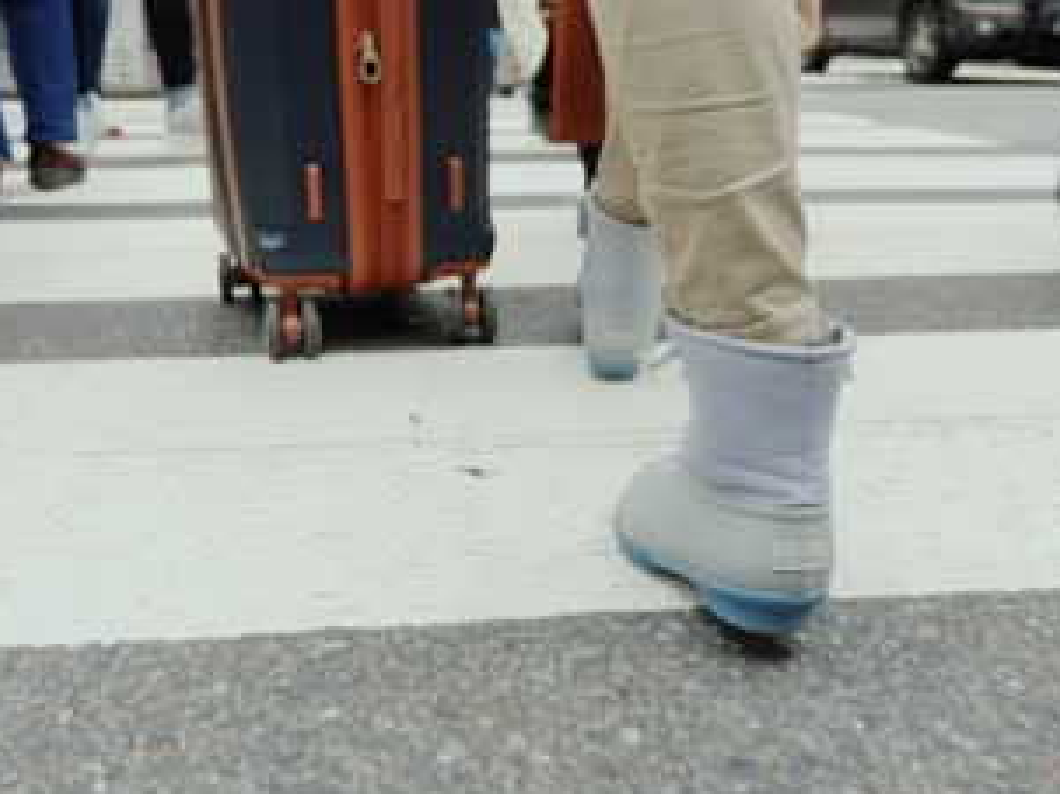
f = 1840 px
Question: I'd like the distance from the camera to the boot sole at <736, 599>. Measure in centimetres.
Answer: 159.5 cm

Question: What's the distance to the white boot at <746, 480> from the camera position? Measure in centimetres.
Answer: 163.6 cm

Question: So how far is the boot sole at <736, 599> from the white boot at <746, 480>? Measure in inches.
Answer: 4.4 in

